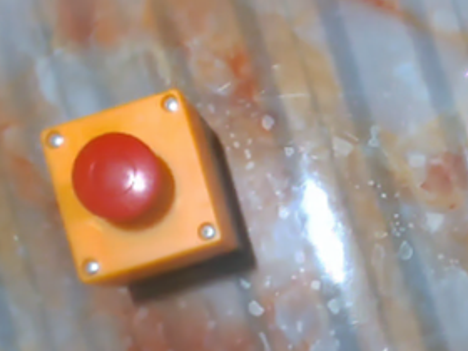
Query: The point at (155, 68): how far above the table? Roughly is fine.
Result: 0 cm.
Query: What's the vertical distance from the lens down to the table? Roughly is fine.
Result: 41 cm.
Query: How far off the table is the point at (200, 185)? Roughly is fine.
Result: 7 cm.
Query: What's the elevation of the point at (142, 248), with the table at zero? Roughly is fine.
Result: 6 cm.
